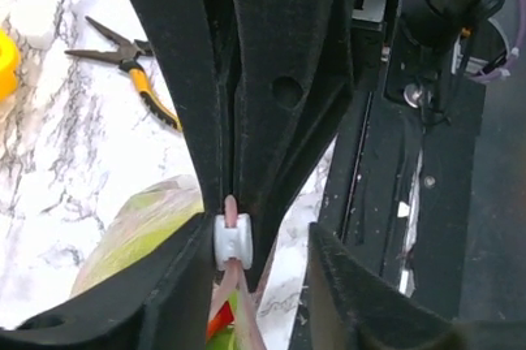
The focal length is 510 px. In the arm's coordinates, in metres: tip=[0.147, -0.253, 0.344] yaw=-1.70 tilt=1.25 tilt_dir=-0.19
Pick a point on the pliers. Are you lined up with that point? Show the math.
Pliers: at (126, 53)
Where the gripper would land if it went straight down: (256, 237)
Error right in the picture ~ -0.098 m
Error up in the picture ~ 0.259 m
Picture right, in the arm's axes = (cos(yaw), sin(yaw)) = (cos(-1.70), sin(-1.70)) = (-0.129, -0.992)
Picture up, in the arm's axes = (-sin(yaw), cos(yaw)) = (0.992, -0.129)
Move = error right * picture right + error up * picture up = -0.098 * (-0.129, -0.992) + 0.259 * (0.992, -0.129) = (0.270, 0.064) m
Goal = tip + move = (0.147, -0.253) + (0.270, 0.064) = (0.417, -0.189) m
Distance to move = sqrt(0.270**2 + 0.064**2) = 0.277 m
Lined up (within 0.02 m)? 0.277 >= 0.02, so no
